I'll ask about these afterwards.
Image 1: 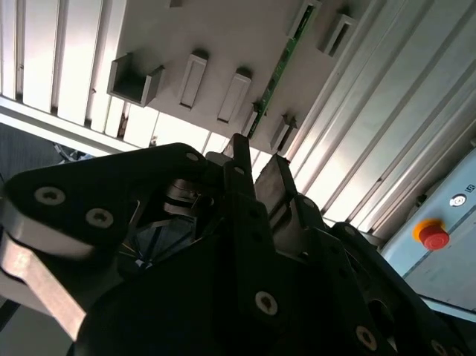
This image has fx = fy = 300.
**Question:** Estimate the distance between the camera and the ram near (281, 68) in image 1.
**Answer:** Roughly 291 millimetres.

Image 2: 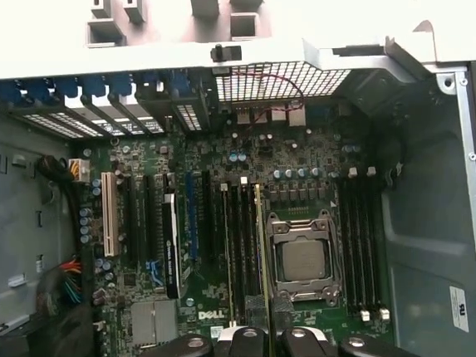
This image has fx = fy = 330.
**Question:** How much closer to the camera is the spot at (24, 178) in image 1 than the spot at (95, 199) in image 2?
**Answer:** 276 millimetres.

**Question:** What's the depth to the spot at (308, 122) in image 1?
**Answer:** Roughly 335 millimetres.

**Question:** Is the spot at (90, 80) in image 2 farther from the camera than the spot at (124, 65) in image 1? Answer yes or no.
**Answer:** No.

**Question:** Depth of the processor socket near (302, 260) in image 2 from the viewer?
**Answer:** Roughly 340 millimetres.

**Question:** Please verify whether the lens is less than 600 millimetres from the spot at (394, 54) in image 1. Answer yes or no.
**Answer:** Yes.

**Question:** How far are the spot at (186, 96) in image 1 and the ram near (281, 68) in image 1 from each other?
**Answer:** Roughly 102 millimetres.

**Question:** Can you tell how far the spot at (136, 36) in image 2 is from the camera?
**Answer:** Roughly 384 millimetres.

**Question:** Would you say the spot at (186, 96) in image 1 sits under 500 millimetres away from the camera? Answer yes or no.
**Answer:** Yes.

